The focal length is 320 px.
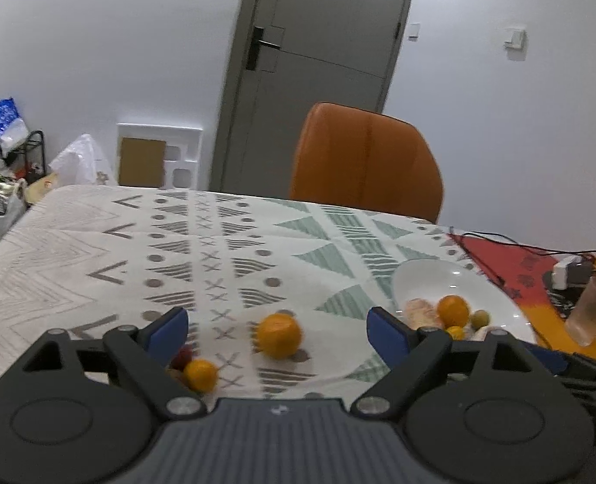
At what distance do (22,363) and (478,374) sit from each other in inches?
4.76

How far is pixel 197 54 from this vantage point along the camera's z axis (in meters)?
1.310

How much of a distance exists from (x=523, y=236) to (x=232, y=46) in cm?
146.9

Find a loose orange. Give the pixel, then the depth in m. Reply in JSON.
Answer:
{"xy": [279, 335], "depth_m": 0.249}

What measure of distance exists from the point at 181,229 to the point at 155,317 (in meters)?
0.160

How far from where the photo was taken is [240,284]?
12.65 inches

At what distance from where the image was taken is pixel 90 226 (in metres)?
0.343

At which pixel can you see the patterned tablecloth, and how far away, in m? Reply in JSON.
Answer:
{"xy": [79, 258], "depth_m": 0.289}

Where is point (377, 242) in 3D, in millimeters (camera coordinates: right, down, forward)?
(119, 1, 474)

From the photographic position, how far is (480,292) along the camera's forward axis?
1.241 ft

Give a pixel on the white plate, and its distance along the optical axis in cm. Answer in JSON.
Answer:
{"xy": [434, 279], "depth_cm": 38.6}

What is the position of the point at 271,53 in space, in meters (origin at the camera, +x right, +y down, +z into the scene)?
(-0.121, -0.926, 1.395)

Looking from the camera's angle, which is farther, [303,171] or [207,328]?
[303,171]

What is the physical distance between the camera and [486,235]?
0.696 m

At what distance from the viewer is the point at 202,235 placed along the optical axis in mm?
386

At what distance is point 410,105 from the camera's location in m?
1.439

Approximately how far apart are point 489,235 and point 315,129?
1.640 feet

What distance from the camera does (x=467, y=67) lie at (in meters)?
1.045

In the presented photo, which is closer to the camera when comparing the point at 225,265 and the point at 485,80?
the point at 225,265

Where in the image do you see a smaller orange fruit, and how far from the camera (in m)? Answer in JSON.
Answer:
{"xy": [200, 375], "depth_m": 0.208}

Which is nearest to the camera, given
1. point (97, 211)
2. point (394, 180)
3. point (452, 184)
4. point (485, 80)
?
point (97, 211)
